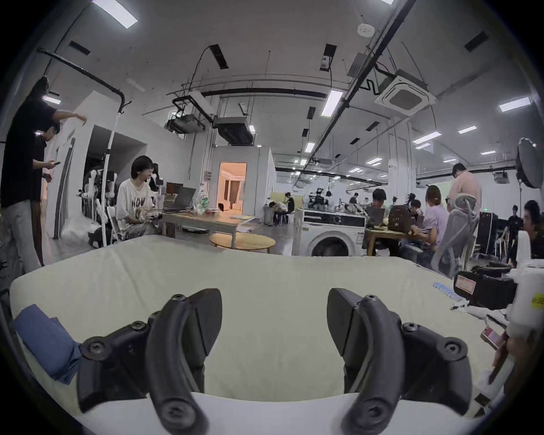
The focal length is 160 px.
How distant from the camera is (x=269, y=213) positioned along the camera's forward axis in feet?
20.817

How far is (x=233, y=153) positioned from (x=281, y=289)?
6.471 metres

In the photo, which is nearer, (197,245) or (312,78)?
(197,245)

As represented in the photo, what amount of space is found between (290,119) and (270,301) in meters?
8.122

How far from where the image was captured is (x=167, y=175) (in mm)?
4582

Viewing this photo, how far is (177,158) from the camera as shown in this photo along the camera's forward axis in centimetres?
494.0

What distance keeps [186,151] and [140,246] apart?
5.965 metres

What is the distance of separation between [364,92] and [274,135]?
16.352 feet

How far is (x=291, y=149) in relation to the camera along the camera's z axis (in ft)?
25.834

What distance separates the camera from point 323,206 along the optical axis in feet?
8.339

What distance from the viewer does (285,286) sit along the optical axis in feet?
1.928

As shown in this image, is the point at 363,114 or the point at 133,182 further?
the point at 363,114

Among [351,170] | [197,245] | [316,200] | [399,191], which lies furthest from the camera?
[351,170]

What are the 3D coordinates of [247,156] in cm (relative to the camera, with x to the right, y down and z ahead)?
(-100.0, -246.8, 610.6)

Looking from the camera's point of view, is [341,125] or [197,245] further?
[341,125]

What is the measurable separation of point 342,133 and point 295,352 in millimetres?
9436

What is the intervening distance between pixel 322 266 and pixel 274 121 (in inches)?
314.13

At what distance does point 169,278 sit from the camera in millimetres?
497

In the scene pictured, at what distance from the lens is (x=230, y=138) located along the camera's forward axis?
17.728ft

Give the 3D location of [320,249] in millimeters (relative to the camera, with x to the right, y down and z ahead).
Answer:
(421, 275, 1364)

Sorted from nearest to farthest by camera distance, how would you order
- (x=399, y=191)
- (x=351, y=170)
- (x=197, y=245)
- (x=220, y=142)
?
(x=197, y=245) → (x=399, y=191) → (x=220, y=142) → (x=351, y=170)

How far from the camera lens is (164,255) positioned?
27.09 inches

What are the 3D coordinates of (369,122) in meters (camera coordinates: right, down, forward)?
(4.518, -4.472, 5.766)
